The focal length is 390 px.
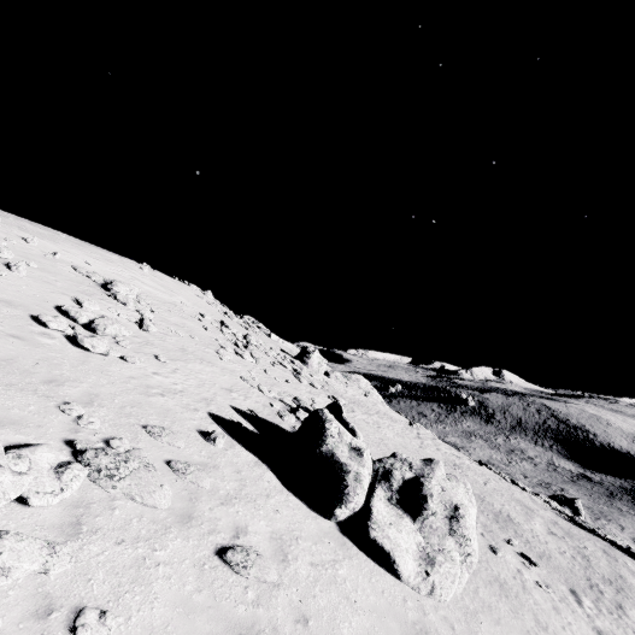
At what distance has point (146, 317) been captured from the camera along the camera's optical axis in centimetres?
1951

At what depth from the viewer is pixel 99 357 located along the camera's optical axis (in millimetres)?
12947

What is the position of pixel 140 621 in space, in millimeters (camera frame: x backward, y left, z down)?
(-5768, 2547, 4353)

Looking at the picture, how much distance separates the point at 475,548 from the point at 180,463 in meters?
9.04

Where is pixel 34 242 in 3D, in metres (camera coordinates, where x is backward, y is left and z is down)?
(-20.55, 15.26, -4.03)

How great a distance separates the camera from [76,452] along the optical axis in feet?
27.1

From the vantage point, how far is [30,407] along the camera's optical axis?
8816 millimetres

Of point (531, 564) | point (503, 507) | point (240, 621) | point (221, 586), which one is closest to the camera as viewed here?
point (240, 621)

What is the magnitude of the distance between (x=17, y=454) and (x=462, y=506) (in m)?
11.5

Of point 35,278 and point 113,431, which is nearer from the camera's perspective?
point 113,431

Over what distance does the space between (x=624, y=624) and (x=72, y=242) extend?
34801mm

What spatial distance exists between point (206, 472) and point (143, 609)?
4.10 metres

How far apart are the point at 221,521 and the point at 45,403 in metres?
5.01

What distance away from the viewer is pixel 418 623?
870cm

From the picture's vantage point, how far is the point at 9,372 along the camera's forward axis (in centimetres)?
959

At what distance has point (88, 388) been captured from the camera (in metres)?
10.8

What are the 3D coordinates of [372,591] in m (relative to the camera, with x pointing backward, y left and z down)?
(-8.96, -1.24, 6.11)

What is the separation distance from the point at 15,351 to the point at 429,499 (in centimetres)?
1250

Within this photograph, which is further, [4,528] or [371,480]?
[371,480]

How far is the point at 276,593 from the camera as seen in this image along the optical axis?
7565 mm

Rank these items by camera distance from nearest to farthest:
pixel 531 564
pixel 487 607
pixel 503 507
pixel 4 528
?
pixel 4 528, pixel 487 607, pixel 531 564, pixel 503 507

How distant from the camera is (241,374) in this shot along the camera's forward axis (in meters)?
20.6

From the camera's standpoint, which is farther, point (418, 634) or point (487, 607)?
point (487, 607)
